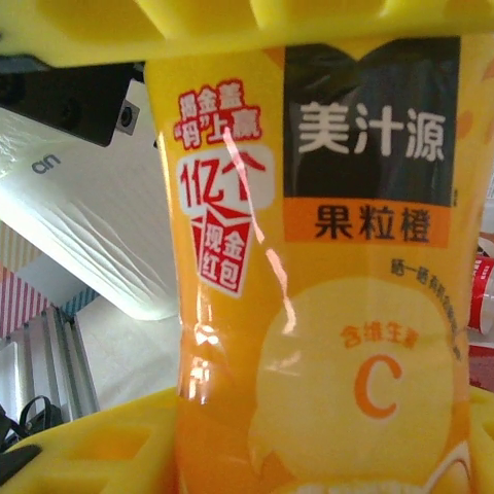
**Depth reading at the orange-label bottle at (325, 310) (cm)?**
5.2

**which direction should the robot hand go, and how much, to face the orange-label bottle at (325, 310) straight on
Give it in cm. Use signs: + is right and down.**
0.1, -4.2

